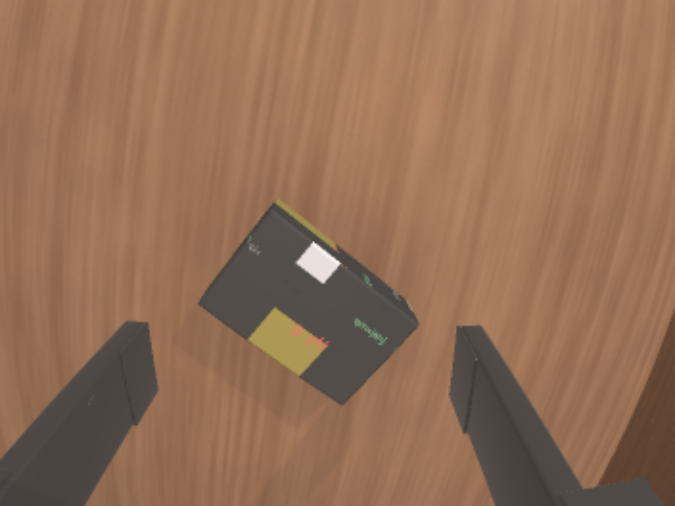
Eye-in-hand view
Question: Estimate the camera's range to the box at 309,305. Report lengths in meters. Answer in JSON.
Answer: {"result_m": 0.152}

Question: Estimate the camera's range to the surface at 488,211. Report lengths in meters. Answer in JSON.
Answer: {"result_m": 0.170}

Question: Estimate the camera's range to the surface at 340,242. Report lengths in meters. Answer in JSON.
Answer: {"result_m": 0.171}

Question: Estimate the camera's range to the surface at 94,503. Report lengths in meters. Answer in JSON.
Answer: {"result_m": 0.202}

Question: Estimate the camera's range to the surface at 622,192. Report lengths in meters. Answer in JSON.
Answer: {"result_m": 0.171}

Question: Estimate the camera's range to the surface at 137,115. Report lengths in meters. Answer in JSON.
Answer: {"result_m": 0.156}

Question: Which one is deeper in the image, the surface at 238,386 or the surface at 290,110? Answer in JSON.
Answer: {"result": "surface at 238,386"}

